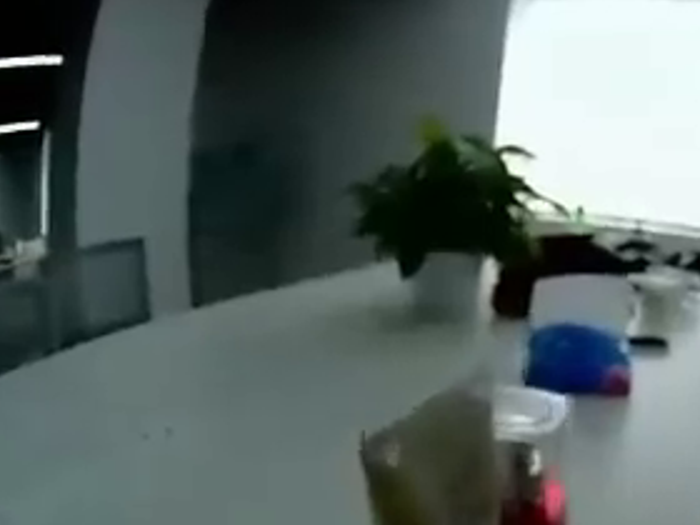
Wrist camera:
How far is the surface at column 213, row 356 from me, looking through this camera, in metres?
The depth is 0.84 m.

please estimate depth for the surface at column 508, row 53
Use metres.
Roughly 2.29 m.

In this picture, how far from the camera is the surface at column 383, row 3, in metres?
I'd say 2.65 m.

Give me the depth of the surface at column 211, row 91. Use metres.
It's about 3.40 m away.

Give me the depth of the surface at column 533, row 131. Use metres.
2.23 m from the camera.

Do you think the surface at column 363, row 243 or the surface at column 691, row 308 is closer to the camera?
I'd say the surface at column 691, row 308.

What's the straight distance from the surface at column 211, row 91 over to the surface at column 363, row 243, in metres?
I get 1.64 m.

